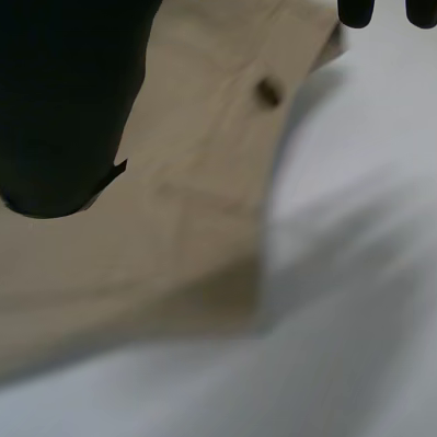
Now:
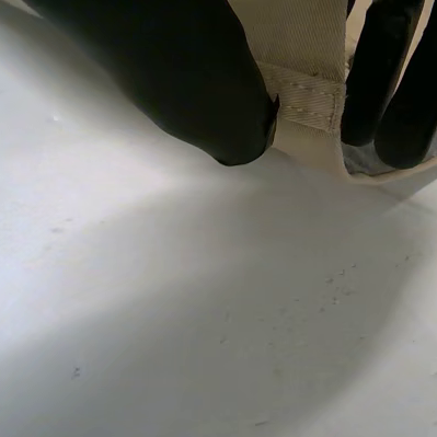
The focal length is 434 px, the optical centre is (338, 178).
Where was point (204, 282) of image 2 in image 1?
[146, 309]
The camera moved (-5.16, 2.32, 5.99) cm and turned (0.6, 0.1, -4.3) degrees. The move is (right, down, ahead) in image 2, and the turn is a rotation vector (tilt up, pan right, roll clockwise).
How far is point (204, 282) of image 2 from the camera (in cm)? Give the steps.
In image 1: (146, 309)
Lens distortion: small
With the camera's turn undone = (146, 309) rotated by (-0.6, -0.1, 4.3) degrees = (135, 299)
Parallax in x = 135 − 204 = -69 px
Pixels from centre = 135 − 338 = -203 px
Depth = (focal length × move right − pixels from centre × move ahead) / parallax = (434 × (-5.16) − (-203) × 5.99) / (-69) = (-2239.44 − (-1215.97)) / (-69) = -1023.47 / (-69) = 14.8 cm
